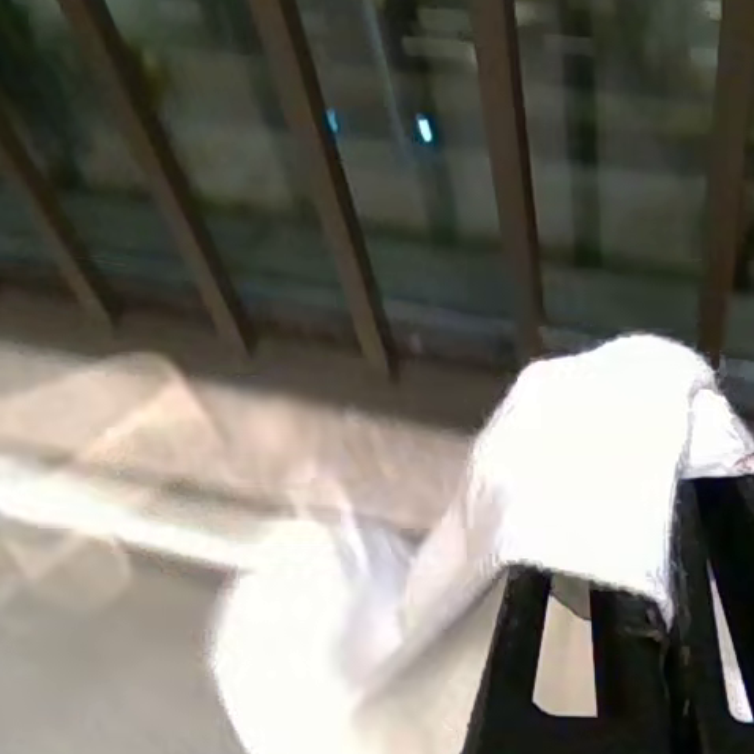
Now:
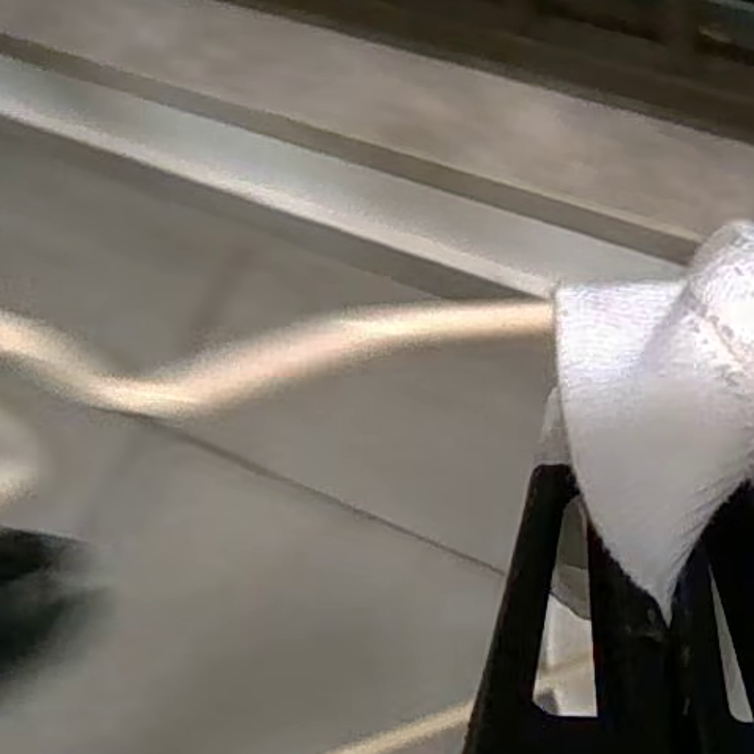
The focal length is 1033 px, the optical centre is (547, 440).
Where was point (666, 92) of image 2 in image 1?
[378, 396]
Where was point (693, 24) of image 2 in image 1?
[387, 341]
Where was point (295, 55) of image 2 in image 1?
[36, 384]
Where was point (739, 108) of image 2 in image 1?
[441, 405]
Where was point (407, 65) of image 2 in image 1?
[144, 385]
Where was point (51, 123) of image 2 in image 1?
out of view
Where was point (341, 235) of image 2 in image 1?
[102, 539]
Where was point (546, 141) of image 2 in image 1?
[276, 445]
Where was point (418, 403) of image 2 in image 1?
[188, 698]
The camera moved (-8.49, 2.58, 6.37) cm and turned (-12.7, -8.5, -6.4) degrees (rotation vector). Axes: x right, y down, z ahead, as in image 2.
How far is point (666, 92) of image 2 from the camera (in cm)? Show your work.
In image 1: (378, 396)
Lens distortion: small
Corrected for the turn = (378, 396) rotated by (12.7, 8.5, 6.4) degrees = (549, 152)
Parallax in x = 549 - 666 = -117 px
Pixels from centre = 549 - 547 = 2 px
Depth = (focal length * move right - pixels from centre * move ahead) / parallax = (1033 * (-8.49) - 2 * 6.37) / (-117) = (-8770.17 - 12.74) / (-117) = -8782.91 / (-117) = 75.1 cm
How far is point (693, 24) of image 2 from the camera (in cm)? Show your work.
In image 1: (387, 341)
Lens distortion: small
Corrected for the turn = (387, 341) rotated by (12.7, 8.5, 6.4) degrees = (563, 94)
Parallax in x = 563 - 693 = -130 px
Pixels from centre = 563 - 547 = 16 px
Depth = (focal length * move right - pixels from centre * move ahead) / parallax = (1033 * (-8.49) - 16 * 6.37) / (-130) = (-8770.17 - 101.92) / (-130) = -8872.09 / (-130) = 68.2 cm
